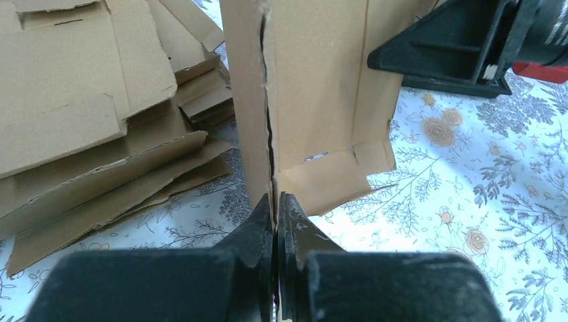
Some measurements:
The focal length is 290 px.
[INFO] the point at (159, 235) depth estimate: 257 mm
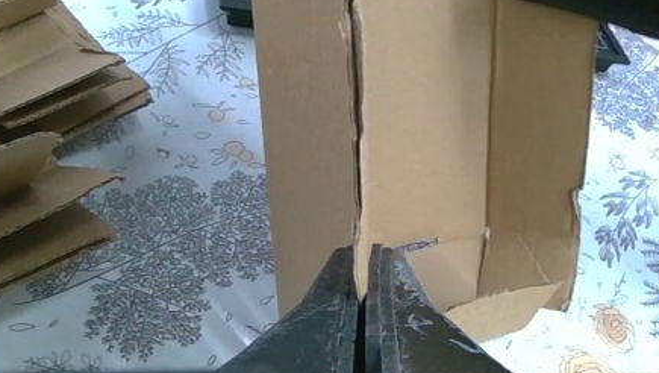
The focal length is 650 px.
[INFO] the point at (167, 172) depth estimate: 331 mm
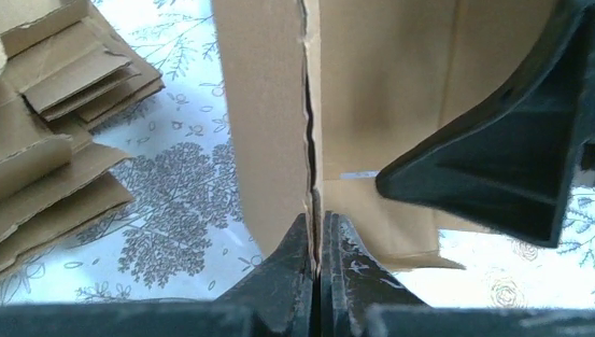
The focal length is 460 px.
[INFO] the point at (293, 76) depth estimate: 115 mm
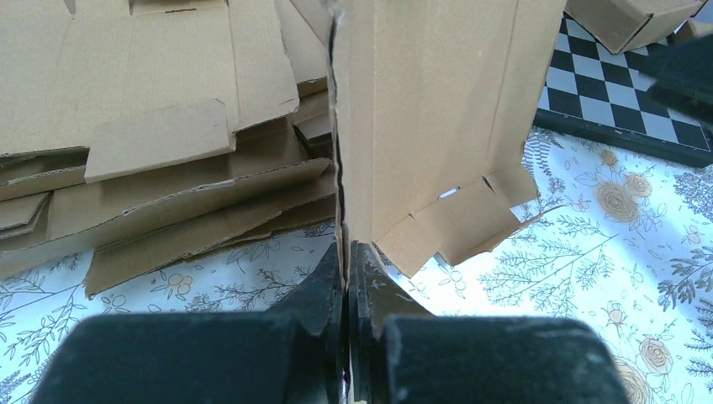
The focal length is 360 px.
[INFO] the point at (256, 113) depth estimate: 263 mm
